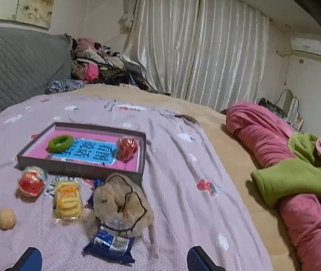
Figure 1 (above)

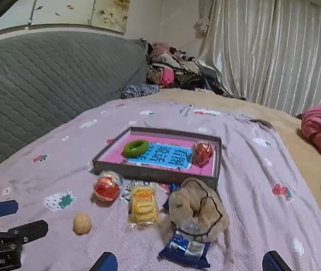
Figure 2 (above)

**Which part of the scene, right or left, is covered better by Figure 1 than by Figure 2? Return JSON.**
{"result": "right"}

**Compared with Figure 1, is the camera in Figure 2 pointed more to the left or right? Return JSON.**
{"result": "left"}

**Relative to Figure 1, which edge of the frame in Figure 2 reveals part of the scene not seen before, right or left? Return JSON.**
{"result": "left"}

